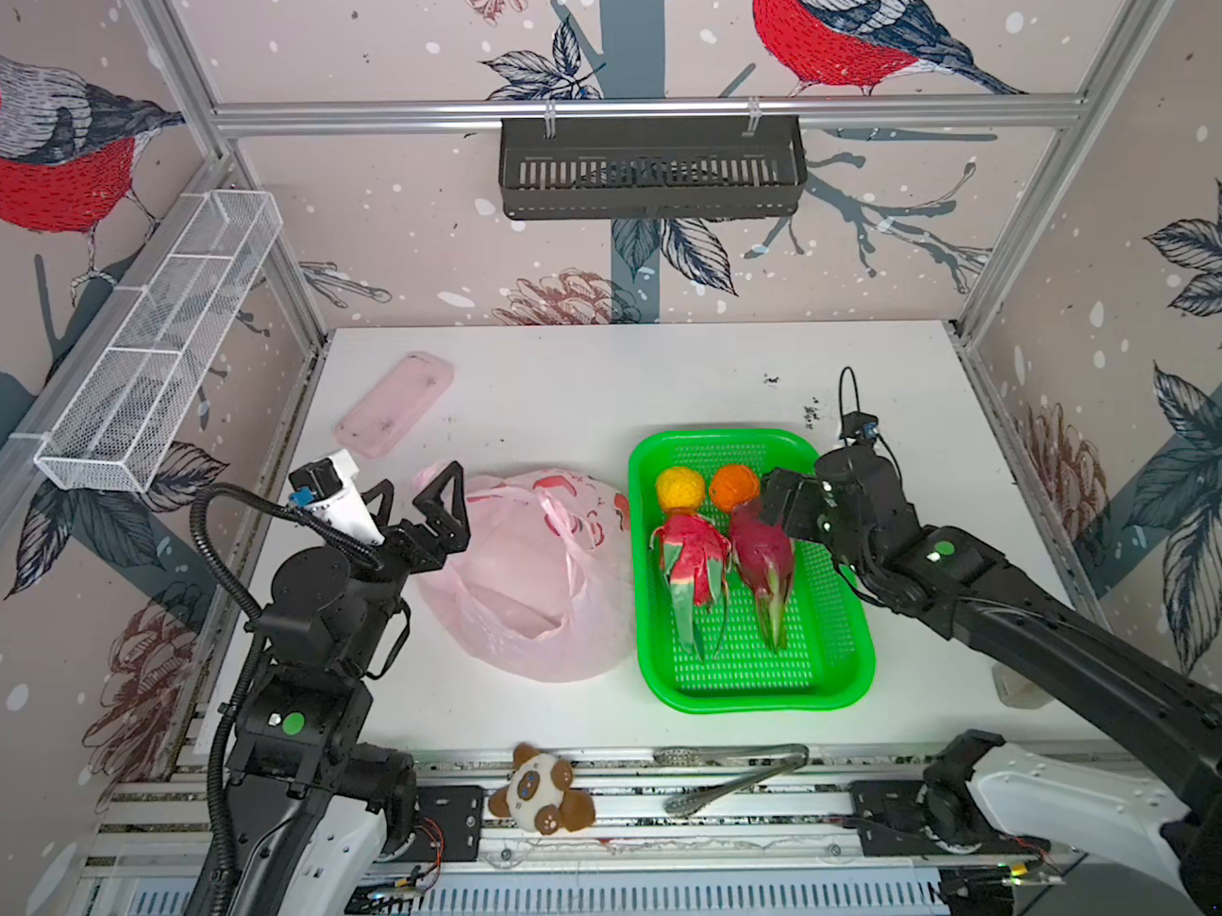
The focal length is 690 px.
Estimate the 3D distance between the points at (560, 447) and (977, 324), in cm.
79.6
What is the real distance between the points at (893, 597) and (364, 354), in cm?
97.5
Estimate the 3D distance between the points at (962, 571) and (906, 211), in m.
0.743
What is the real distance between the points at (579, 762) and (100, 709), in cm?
54.1
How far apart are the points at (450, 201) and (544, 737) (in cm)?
78.9
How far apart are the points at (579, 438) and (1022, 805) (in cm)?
70.7
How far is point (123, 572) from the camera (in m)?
0.802
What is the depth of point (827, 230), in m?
1.147
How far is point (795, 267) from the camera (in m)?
1.210
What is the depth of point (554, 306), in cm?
126.3
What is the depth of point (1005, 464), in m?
1.071
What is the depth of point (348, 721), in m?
0.522
